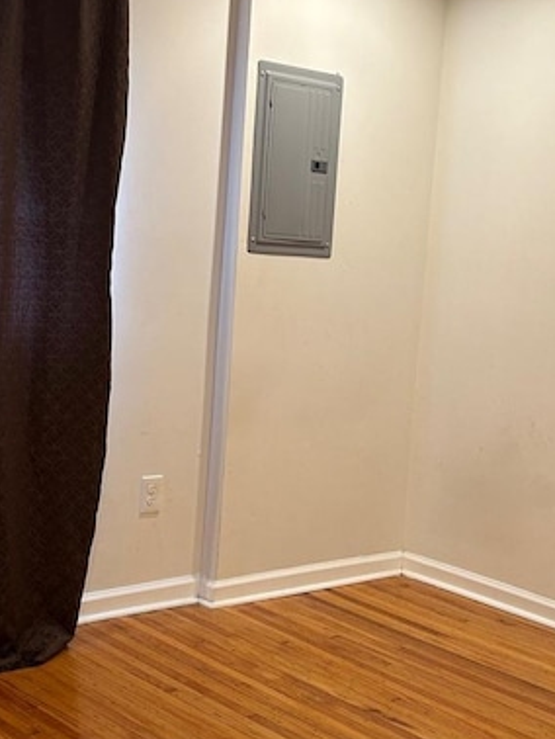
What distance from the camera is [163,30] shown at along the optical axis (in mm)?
4030

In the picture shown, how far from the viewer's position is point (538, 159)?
445cm

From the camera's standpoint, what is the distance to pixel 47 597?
383 cm

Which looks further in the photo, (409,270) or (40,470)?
(409,270)

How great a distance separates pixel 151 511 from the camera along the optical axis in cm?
424

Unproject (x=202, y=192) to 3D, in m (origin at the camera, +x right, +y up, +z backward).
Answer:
(-0.25, 0.59, -4.21)

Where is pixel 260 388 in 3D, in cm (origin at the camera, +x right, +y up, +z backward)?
(-6, -7, -440)

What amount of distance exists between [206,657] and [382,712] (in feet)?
2.02

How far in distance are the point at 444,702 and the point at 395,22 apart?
245 centimetres

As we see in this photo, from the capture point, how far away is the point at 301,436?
4.56 m

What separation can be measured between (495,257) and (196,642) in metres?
1.77

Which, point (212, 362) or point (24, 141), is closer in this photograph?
point (24, 141)

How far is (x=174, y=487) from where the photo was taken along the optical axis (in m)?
4.28

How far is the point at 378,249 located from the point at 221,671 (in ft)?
5.68

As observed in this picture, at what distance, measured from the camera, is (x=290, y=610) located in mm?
4388

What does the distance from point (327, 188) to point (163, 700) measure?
190cm

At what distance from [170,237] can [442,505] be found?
60.0 inches

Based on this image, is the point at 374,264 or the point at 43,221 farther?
the point at 374,264

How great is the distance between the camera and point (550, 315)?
441 cm

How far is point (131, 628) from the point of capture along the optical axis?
4086 millimetres

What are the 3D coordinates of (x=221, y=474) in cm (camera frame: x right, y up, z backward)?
(-19, -36, -433)
